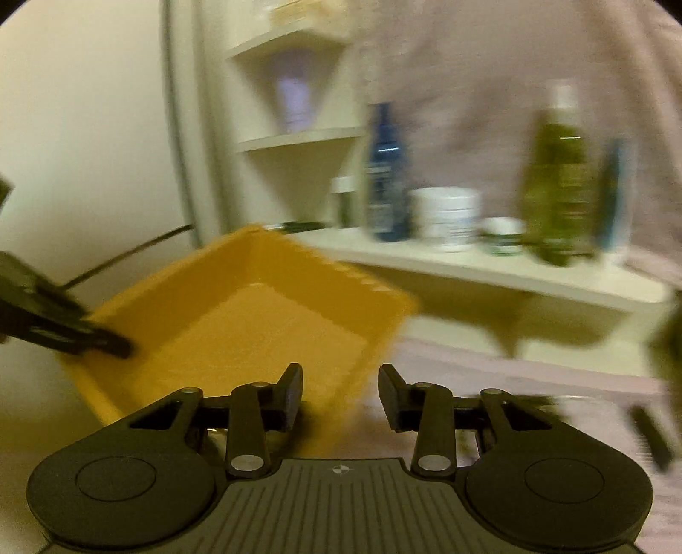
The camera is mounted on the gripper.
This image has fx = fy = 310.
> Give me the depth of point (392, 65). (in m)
It's about 0.293 metres away.
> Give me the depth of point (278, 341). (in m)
It's about 0.336 metres away.
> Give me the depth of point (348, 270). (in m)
It's about 0.350 metres away.
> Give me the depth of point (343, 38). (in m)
It's about 0.302 metres away.
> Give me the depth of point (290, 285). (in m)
It's about 0.378 metres away.
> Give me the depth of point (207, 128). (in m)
It's about 0.472 metres away.
